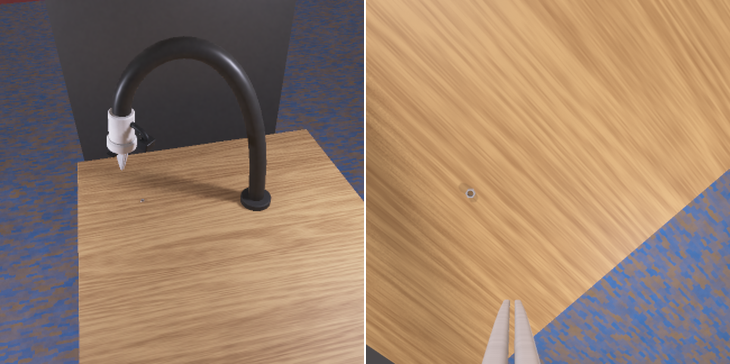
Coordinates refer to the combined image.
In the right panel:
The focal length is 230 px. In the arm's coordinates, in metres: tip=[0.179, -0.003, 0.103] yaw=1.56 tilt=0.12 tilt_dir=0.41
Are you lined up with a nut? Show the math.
Nut: pixel (470, 190)
Spot straight below the gripper: (507, 210)
Error right in the image ≈ -0.041 m
Error up in the image ≈ 0.025 m
Image right, in the arm's axes = (cos(yaw), sin(yaw)) = (cos(1.56), sin(1.56)) = (0.011, 1.000)
Image up, in the arm's axes = (-sin(yaw), cos(yaw)) = (-1.000, 0.011)
Move = error right × image right + error up × image up = -0.041 × (0.011, 1.000) + 0.025 × (-1.000, 0.011) = (-0.025, -0.041) m
Goal = tip + move = (0.179, -0.003) + (-0.025, -0.041) = (0.154, -0.044) m
Distance to move = √((-0.025)² + (-0.041)²) = 0.048 m
Lined up (within 0.02 m)? 0.048 ≥ 0.02, so no
